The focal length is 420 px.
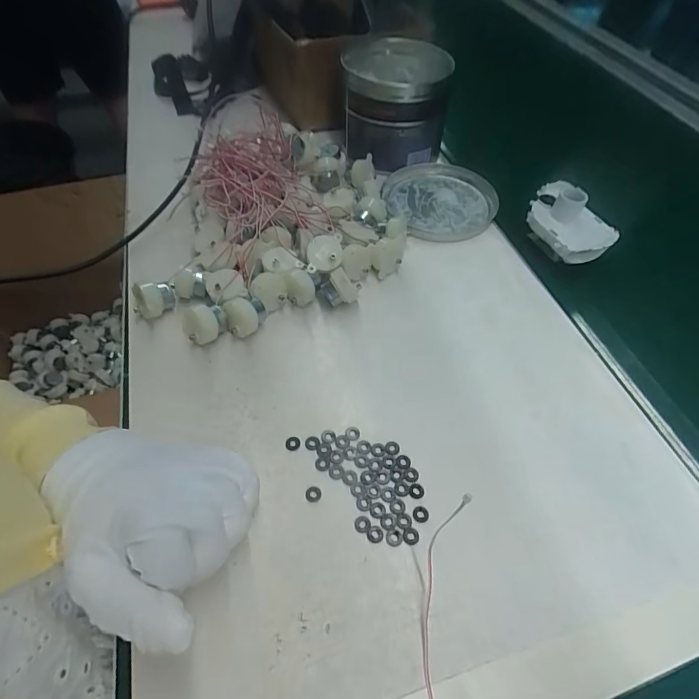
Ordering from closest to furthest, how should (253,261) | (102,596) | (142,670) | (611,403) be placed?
(102,596), (142,670), (611,403), (253,261)

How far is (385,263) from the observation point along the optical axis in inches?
16.05

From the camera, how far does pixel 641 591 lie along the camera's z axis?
253 millimetres

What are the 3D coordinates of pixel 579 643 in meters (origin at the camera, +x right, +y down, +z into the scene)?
(0.133, 0.170, 0.239)

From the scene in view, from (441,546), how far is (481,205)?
0.38 m

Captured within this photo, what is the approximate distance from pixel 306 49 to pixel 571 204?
36.8cm

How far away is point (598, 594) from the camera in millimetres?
253

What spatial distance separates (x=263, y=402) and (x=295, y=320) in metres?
0.09

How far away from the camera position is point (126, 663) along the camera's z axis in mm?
227

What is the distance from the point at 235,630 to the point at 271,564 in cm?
3.8

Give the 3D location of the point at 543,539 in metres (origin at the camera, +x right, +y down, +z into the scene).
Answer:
(0.127, 0.124, 0.271)

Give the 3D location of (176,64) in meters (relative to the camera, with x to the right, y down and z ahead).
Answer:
(-0.259, -0.428, 0.646)

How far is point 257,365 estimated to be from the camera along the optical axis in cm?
35.0

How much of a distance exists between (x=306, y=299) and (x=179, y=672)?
0.27 meters

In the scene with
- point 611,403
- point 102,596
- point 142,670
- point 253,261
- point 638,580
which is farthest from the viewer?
point 253,261

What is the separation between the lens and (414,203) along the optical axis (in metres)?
0.50

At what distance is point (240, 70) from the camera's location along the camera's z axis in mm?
720

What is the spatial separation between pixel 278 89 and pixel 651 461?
2.371ft

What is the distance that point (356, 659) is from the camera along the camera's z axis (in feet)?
0.77

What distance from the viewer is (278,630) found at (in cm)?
24.0

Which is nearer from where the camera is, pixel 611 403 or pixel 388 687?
pixel 388 687

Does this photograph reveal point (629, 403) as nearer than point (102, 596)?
No
